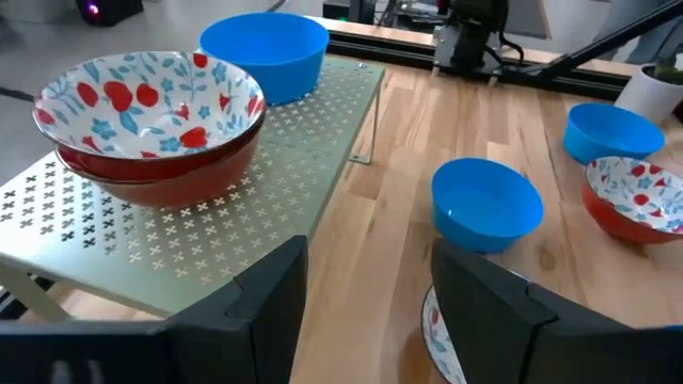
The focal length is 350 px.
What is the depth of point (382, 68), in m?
0.384
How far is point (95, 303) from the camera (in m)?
0.329
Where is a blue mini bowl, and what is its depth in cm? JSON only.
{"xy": [608, 131], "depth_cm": 53.2}
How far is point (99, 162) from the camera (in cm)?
16.7
